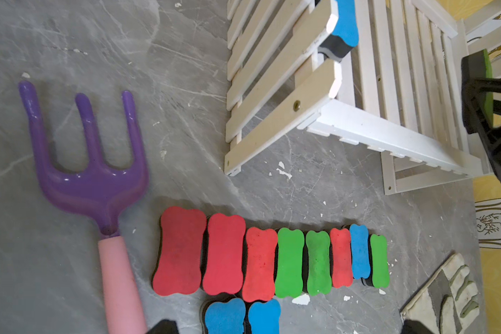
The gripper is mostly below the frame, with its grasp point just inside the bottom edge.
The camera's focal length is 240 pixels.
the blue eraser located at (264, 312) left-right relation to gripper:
left
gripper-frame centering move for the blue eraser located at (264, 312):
left by 2.1 centimeters, down by 11.9 centimeters
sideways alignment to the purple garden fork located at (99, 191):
left by 15.2 centimeters
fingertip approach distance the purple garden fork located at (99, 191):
11.2 centimeters
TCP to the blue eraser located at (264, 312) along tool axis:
10.5 centimeters
